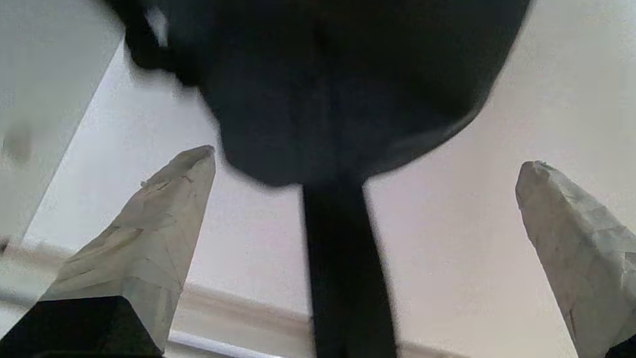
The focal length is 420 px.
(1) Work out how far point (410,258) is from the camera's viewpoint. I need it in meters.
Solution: The camera sees point (410,258) at a depth of 0.263 m.
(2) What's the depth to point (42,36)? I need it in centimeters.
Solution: The range from the camera to point (42,36) is 20.7 cm.
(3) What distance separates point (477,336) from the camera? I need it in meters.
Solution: Seen from the camera, point (477,336) lies at a depth of 0.256 m.
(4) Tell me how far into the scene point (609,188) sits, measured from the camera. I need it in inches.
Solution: From the lens, point (609,188) is about 11.6 in away.
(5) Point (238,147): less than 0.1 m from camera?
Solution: no
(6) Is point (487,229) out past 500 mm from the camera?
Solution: no
